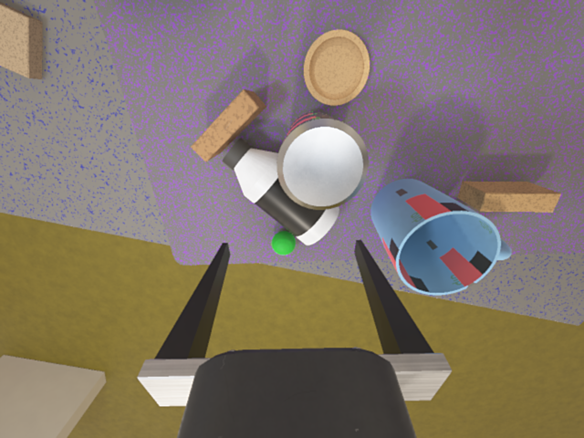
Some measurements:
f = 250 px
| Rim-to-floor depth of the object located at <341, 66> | 8mm |
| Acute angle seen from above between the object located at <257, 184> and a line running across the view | 41° |
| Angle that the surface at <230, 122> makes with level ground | 0° |
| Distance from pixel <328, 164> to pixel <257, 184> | 104mm |
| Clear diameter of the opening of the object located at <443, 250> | 75mm |
